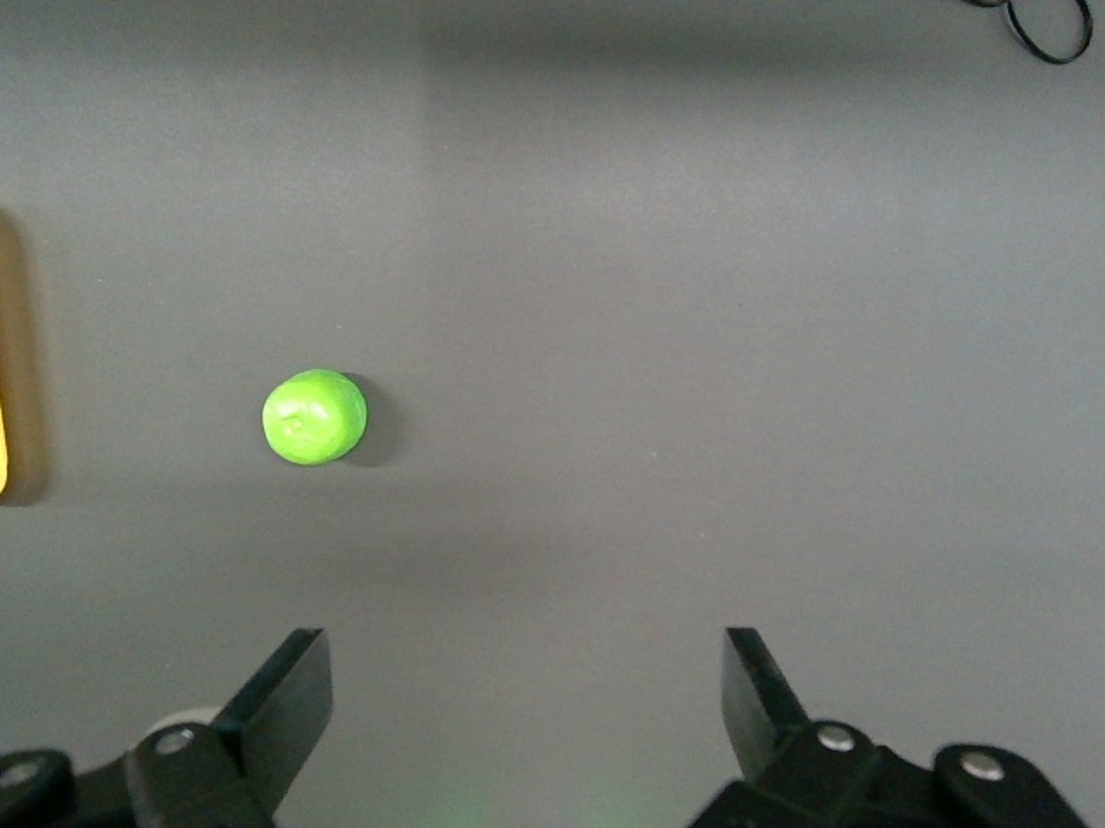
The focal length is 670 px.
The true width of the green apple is 8.1 centimeters.
